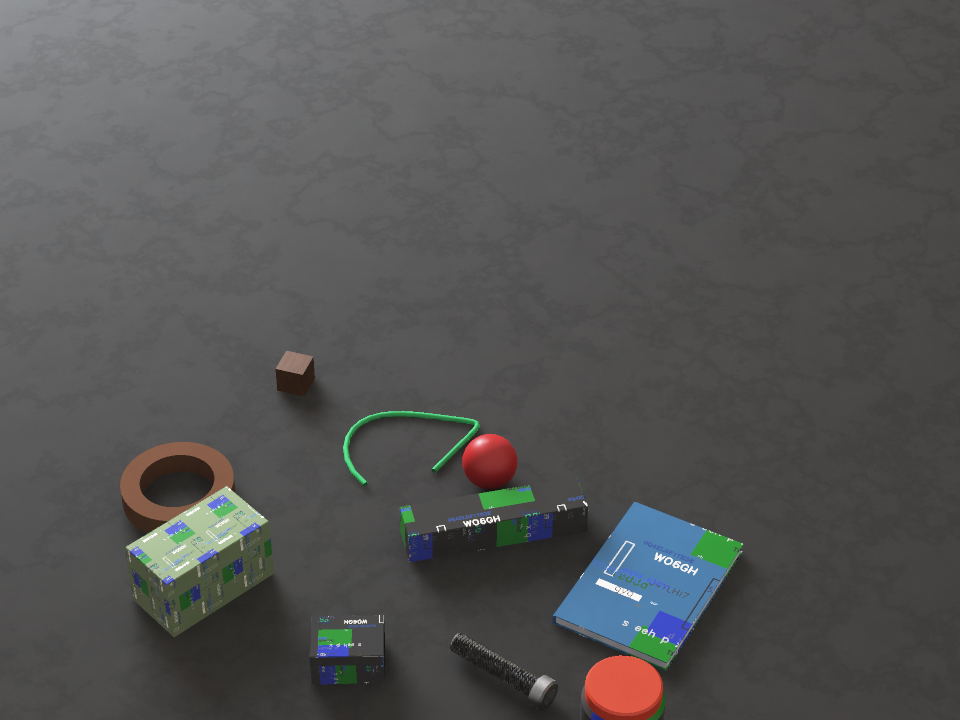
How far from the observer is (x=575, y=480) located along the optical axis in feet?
6.811

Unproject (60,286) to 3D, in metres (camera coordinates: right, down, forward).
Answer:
(-0.484, -0.085, 2.367)

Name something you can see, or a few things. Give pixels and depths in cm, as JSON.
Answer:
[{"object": "box", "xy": [347, 649], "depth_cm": 190.3}, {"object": "book", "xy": [648, 585], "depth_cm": 200.2}]

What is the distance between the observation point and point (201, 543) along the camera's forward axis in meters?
1.957

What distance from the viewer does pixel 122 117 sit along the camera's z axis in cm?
262.6

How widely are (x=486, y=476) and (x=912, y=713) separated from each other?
1.583 feet

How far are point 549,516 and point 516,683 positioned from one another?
207mm

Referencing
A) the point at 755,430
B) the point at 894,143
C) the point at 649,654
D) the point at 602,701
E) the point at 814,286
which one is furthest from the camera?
the point at 894,143

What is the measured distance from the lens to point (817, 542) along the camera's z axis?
206.3 centimetres

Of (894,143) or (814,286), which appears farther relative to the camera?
(894,143)

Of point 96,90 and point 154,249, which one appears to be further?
point 96,90

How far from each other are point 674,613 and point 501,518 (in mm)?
197

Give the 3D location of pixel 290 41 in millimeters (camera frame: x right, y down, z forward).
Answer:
(-255, -429, 2762)

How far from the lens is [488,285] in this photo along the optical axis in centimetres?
237.0

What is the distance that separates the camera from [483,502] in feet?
6.733

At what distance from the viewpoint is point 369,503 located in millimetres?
2103

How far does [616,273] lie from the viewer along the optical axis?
2.388 meters

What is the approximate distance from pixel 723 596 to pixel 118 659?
1.924 ft
